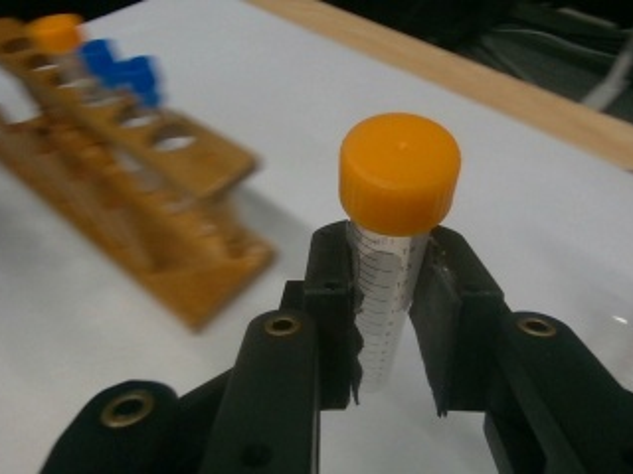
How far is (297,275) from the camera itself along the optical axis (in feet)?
0.874

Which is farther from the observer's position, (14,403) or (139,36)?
(139,36)

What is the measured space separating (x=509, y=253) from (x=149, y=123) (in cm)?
22.6

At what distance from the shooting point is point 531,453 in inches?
2.54

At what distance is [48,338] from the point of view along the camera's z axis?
0.247 m

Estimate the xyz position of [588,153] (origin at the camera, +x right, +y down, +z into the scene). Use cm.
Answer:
(21.8, -6.7, 33.0)

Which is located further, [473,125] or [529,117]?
[529,117]

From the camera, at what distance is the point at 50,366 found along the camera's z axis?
23.6cm

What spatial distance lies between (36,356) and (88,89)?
0.480 feet

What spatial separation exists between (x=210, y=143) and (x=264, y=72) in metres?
0.230

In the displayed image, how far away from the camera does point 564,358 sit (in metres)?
0.060

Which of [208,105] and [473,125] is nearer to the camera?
[473,125]

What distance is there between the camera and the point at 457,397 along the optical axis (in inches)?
3.07

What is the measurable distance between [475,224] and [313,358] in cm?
25.2

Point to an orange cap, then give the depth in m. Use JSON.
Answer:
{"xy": [398, 172], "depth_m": 0.057}

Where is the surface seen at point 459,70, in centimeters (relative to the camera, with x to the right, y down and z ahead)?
(15.3, -17.8, 44.8)

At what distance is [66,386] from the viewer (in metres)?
0.229

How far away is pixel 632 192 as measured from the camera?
11.88 inches
